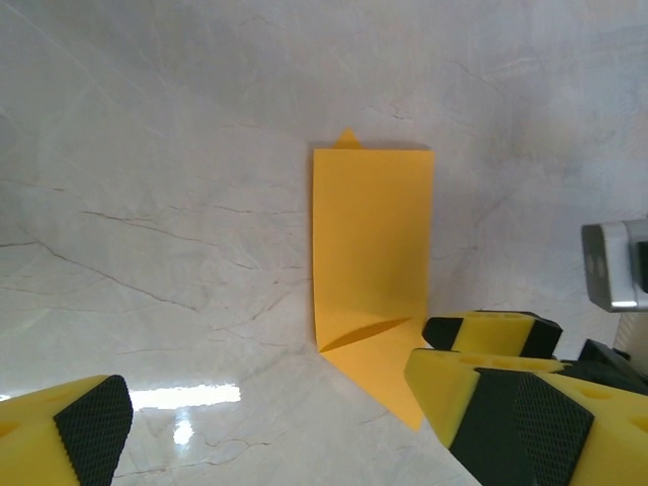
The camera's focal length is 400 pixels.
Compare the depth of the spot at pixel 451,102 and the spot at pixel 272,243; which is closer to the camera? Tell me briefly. The spot at pixel 272,243 is closer to the camera.
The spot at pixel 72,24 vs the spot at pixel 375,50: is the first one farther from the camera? No.
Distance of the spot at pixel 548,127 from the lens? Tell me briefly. The camera is 334 mm from the spot at pixel 548,127.
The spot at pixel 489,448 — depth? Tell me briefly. About 150 mm.
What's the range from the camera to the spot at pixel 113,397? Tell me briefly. I'd estimate 87 mm.
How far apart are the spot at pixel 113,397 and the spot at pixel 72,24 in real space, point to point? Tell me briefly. 108 mm
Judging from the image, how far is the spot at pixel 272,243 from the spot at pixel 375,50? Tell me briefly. Around 109 mm, point to point.
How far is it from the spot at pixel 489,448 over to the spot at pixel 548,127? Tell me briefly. Looks like 286 mm.
